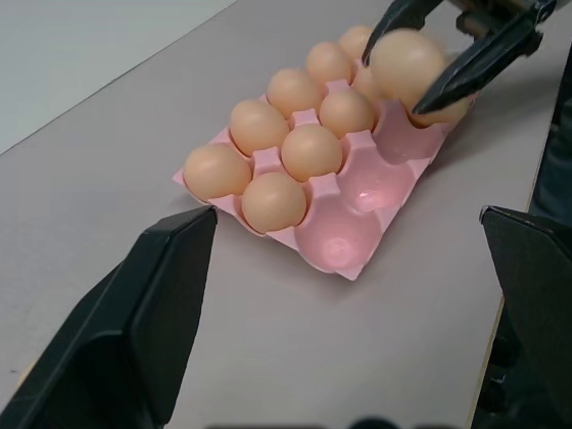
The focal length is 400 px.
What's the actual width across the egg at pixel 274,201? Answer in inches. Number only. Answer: 1.4
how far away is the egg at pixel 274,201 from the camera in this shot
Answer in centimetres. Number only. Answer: 22.4
